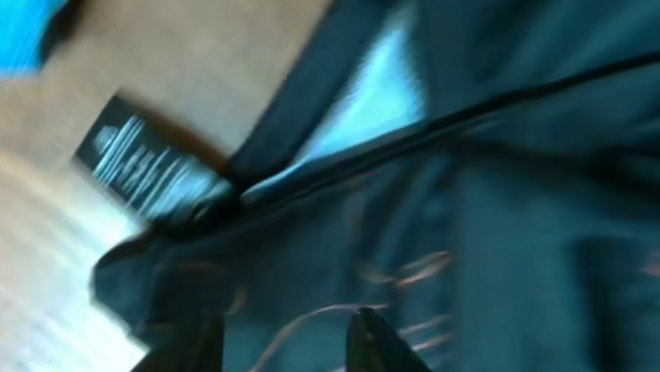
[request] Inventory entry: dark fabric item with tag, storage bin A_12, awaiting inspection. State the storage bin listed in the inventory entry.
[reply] The storage bin listed is A_12.
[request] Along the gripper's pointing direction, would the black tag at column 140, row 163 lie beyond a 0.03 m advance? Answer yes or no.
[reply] yes
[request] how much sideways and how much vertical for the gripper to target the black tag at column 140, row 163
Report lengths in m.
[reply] left 0.047 m and up 0.003 m
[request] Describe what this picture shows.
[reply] A blurry close-up shows dark fabric with a black strap or cord and a black tag with pale writing, lying on a light brown surface, with two dark gripper tips at the bottom edge.
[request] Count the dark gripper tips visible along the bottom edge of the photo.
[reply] Two gripper tips.
